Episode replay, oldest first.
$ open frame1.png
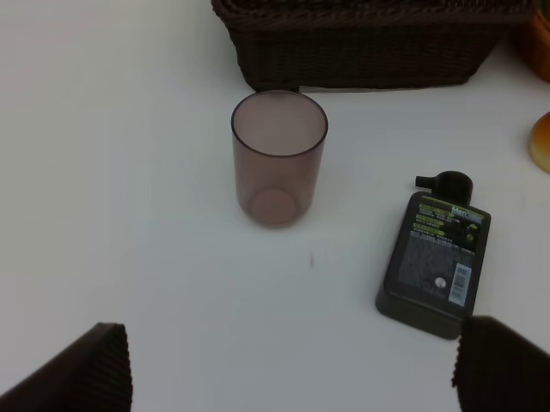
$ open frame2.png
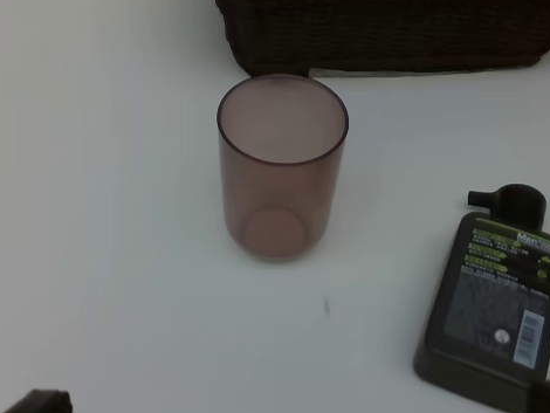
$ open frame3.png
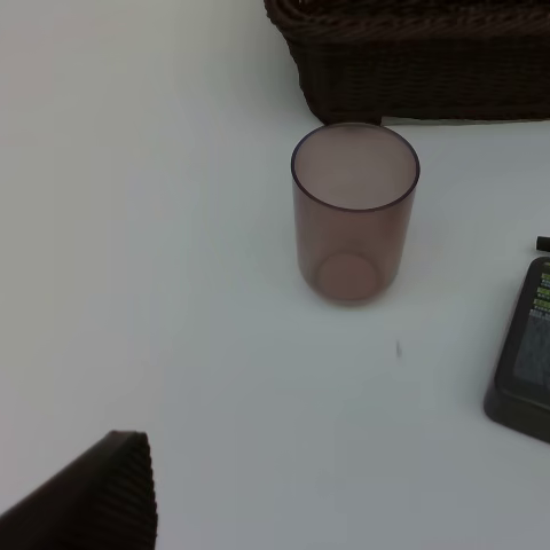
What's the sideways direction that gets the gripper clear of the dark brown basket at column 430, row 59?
Left
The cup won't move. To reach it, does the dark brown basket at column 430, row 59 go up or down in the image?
Down
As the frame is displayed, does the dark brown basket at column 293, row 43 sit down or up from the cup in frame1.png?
Up
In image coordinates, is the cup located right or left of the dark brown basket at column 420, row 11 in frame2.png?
Left
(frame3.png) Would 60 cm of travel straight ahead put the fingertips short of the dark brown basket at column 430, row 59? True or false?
False
